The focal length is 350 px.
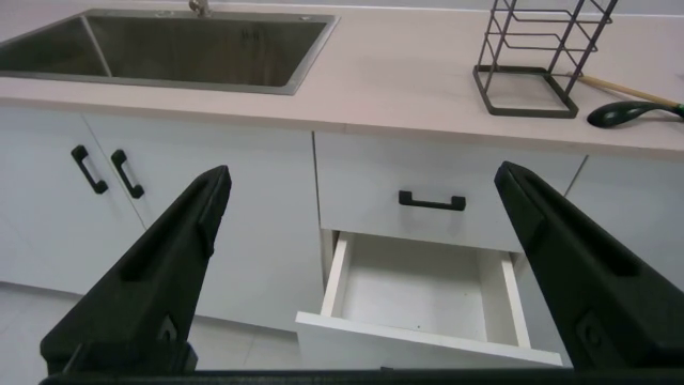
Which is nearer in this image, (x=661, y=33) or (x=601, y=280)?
(x=601, y=280)

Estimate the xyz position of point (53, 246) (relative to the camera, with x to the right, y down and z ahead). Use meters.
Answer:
(-0.705, 0.119, 0.861)

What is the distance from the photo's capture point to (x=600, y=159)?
0.462 metres

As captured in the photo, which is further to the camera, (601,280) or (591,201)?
(591,201)

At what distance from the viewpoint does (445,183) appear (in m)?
0.530

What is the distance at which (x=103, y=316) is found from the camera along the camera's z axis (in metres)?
0.070

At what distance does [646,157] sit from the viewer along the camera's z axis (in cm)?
43.5

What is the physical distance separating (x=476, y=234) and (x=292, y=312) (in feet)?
1.611

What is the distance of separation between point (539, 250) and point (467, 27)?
81.6 centimetres

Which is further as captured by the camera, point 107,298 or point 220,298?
point 220,298

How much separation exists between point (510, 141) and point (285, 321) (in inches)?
27.24

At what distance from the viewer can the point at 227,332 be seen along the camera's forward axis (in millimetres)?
1015

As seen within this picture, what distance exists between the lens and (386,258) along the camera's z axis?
2.615 ft

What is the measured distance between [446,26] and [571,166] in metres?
0.474

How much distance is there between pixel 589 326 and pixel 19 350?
4.669 feet

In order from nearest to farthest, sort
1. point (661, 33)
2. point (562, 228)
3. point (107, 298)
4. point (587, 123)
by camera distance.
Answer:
point (107, 298) < point (562, 228) < point (587, 123) < point (661, 33)

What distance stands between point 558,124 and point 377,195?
26.8 centimetres

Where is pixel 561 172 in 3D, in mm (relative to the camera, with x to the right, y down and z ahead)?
(306, -35, 487)

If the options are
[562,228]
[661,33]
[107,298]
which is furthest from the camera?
[661,33]

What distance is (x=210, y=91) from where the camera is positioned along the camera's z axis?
0.547 metres

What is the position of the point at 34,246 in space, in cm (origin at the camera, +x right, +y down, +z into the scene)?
(-76.6, 12.1, 87.8)

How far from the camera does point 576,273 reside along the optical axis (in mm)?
88

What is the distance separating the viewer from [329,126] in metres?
0.476
